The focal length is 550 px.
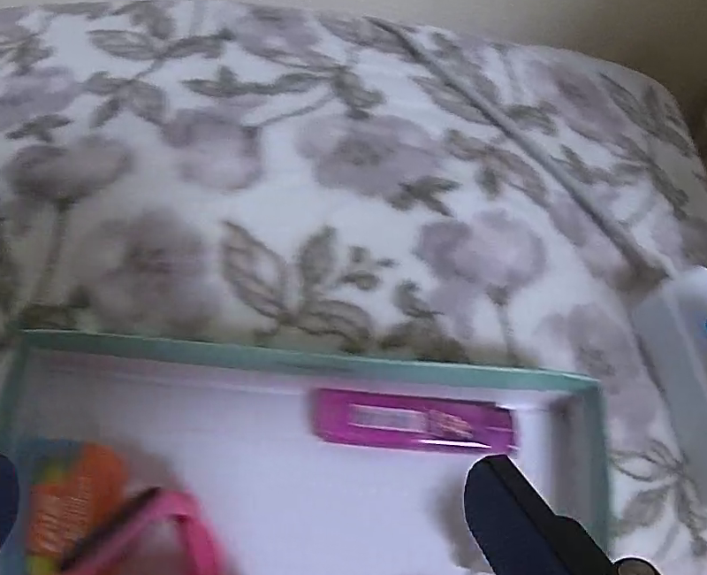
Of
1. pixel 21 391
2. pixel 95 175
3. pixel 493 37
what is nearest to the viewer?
pixel 21 391

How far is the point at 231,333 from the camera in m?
0.221

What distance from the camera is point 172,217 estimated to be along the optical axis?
0.798 ft

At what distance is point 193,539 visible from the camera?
0.532 ft

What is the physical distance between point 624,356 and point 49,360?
0.863 feet

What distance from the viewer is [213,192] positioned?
0.831 ft

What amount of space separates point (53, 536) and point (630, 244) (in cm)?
30.7

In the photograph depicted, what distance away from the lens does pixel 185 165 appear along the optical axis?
25.8 cm

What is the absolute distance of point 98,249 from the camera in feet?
0.753

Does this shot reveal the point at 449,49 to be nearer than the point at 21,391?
No

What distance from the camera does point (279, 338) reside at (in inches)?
8.81

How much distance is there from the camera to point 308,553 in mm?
183

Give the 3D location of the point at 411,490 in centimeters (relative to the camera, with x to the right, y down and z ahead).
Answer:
(2.5, 7.7, 20.0)

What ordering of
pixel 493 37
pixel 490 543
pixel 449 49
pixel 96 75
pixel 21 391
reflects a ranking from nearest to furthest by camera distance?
pixel 490 543 < pixel 21 391 < pixel 96 75 < pixel 449 49 < pixel 493 37

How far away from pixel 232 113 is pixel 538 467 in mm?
231

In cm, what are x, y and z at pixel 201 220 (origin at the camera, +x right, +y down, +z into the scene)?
(-7.0, -3.1, 24.5)

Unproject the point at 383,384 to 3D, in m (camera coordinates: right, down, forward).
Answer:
(0.012, 0.037, 0.207)

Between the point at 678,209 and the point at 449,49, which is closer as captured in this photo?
the point at 678,209

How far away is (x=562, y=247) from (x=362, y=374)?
13.7cm

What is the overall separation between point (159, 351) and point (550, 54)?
33.5 centimetres

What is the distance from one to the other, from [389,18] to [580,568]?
14.51 inches

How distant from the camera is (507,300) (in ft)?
0.820

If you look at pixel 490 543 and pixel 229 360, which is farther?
pixel 229 360
